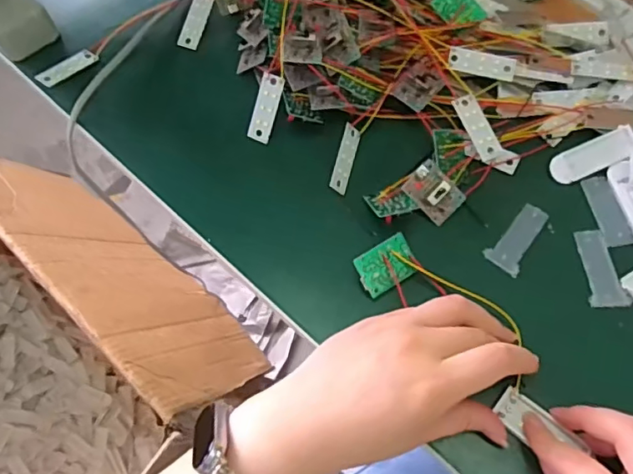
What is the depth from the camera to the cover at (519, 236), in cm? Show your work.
Edge pixels: (539, 208), (497, 266)
Real span parallel to the image plane ~ 4.5 cm
Apparent span = sqrt((539 - 497)**2 + (266 - 208)**2) = 72 px
Focal length ~ 550 px
Depth = focal length * real span / apparent span = 550 * 4.5 / 72 = 34.4 cm
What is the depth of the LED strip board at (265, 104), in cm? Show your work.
Edge pixels: (274, 74), (256, 141)
Real span parallel to the image plane ~ 4.7 cm
Apparent span = sqrt((274 - 256)**2 + (141 - 74)**2) = 69 px
Depth = focal length * real span / apparent span = 550 * 4.7 / 69 = 37.5 cm
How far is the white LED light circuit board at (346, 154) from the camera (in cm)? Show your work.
Edge pixels: (354, 126), (336, 192)
Real span parallel to the image plane ~ 4.5 cm
Apparent span = sqrt((354 - 336)**2 + (192 - 126)**2) = 68 px
Depth = focal length * real span / apparent span = 550 * 4.5 / 68 = 36.4 cm
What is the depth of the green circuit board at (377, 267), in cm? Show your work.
Edge pixels: (360, 281), (410, 250)
Real span parallel to the image plane ~ 3.6 cm
Apparent span = sqrt((410 - 360)**2 + (281 - 250)**2) = 59 px
Depth = focal length * real span / apparent span = 550 * 3.6 / 59 = 33.6 cm
